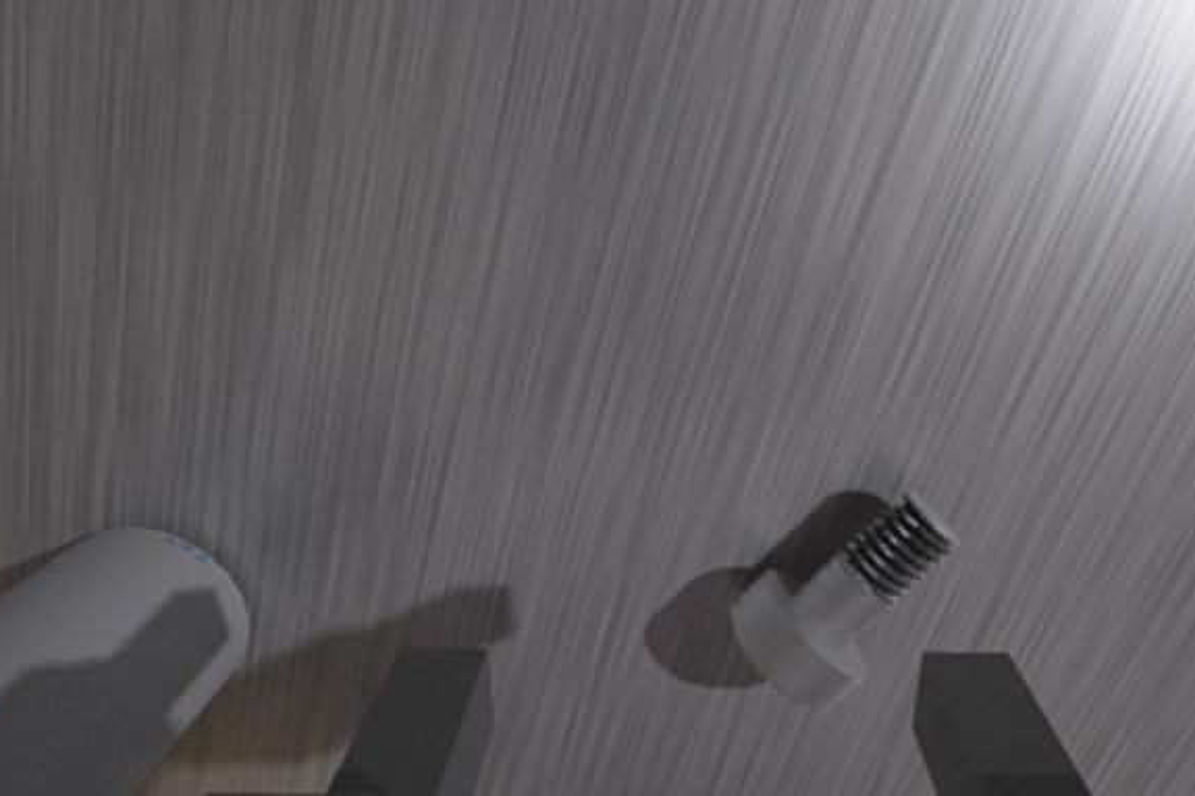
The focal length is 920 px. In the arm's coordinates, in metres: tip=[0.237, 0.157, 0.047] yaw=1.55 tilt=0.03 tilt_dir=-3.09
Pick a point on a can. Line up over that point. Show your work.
Can: pixel (69, 718)
Spot straight below the gripper: (695, 455)
Offset right in the image ≈ -0.129 m
Offset up in the image ≈ -0.033 m
Image right, in the arm's axes = (cos(yaw), sin(yaw)) = (cos(1.55), sin(1.55)) = (0.021, 1.000)
Image up, in the arm's axes = (-sin(yaw), cos(yaw)) = (-1.000, 0.021)
Move = offset right × image right + offset up × image up = -0.129 × (0.021, 1.000) + (-0.033) × (-1.000, 0.021) = (0.030, -0.130) m
Goal = tip + move = (0.237, 0.157) + (0.030, -0.130) = (0.267, 0.027) m
Length of the move = √(0.030² + (-0.130)²) = 0.133 m
Lined up already (within 0.02 m)? 0.133 ≥ 0.02, so no
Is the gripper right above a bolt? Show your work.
Bolt: pixel (836, 605)
Spot straight below the gripper: (695, 455)
Offset right in the image ≈ 0.036 m
Offset up in the image ≈ -0.029 m
Image right, in the arm's axes = (cos(yaw), sin(yaw)) = (cos(1.55), sin(1.55)) = (0.021, 1.000)
Image up, in the arm's axes = (-sin(yaw), cos(yaw)) = (-1.000, 0.021)
Move = offset right × image right + offset up × image up = 0.036 × (0.021, 1.000) + (-0.029) × (-1.000, 0.021) = (0.030, 0.035) m
Goal = tip + move = (0.237, 0.157) + (0.030, 0.035) = (0.267, 0.192) m
Length of the move = √(0.030² + 0.035²) = 0.046 m
Lined up (within 0.02 m)? 0.046 ≥ 0.02, so no
